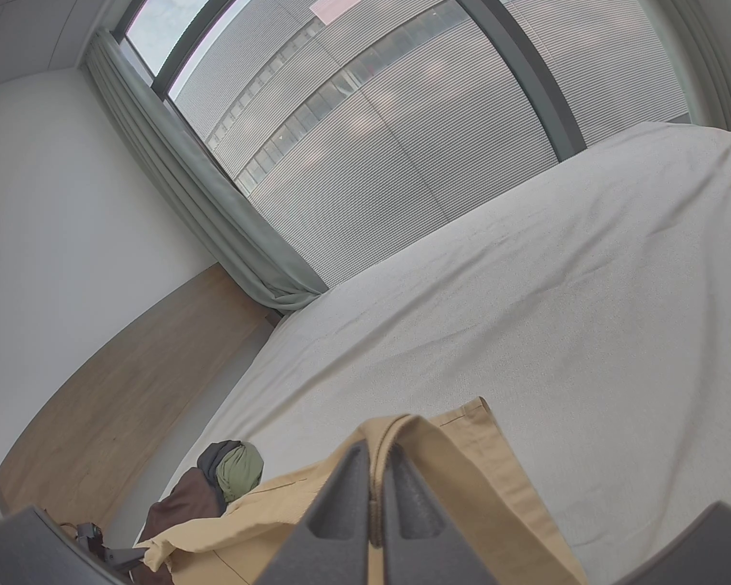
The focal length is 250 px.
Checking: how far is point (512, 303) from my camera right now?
34.3 cm
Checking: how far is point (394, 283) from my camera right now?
74.1 cm
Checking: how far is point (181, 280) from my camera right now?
103.4 cm
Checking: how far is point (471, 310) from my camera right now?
39.8 cm
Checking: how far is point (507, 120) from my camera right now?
82.3 cm
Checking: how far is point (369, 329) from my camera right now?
58.5 cm
